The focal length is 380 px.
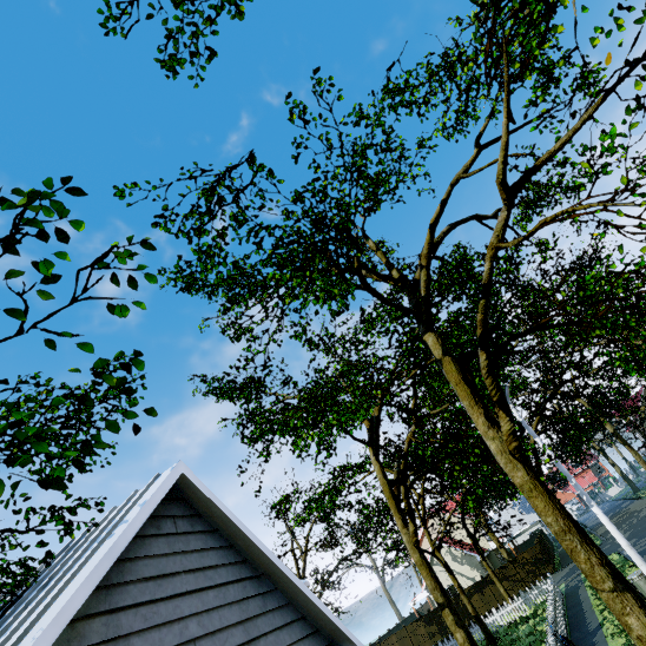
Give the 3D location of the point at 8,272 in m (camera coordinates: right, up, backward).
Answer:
(-1.12, 0.19, -1.42)

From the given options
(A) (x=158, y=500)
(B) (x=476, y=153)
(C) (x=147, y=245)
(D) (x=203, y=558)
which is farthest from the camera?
(B) (x=476, y=153)

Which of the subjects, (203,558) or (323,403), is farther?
(323,403)

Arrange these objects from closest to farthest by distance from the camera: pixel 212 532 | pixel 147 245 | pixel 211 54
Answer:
1. pixel 147 245
2. pixel 212 532
3. pixel 211 54

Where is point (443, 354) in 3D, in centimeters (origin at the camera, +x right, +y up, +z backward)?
(270, -67, -822)

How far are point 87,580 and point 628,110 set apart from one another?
321 inches

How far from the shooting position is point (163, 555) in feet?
17.3

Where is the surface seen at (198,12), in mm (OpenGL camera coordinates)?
(-2069, 5242, -6256)

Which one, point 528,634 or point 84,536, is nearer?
point 84,536

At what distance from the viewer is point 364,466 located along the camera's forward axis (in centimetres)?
2926

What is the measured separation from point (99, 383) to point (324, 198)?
554 centimetres

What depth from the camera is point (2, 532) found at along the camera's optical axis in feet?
11.4

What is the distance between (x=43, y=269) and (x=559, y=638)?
1772 centimetres

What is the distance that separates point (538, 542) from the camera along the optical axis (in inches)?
1313

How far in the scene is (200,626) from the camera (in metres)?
5.06

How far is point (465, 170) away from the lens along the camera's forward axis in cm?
987

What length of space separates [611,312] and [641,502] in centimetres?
4502

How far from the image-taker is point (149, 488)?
5870mm

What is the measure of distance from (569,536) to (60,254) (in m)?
7.99

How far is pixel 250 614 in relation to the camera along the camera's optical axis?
577 centimetres

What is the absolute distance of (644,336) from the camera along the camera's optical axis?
727 cm

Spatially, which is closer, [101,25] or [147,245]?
[147,245]

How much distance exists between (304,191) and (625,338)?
7.33 meters
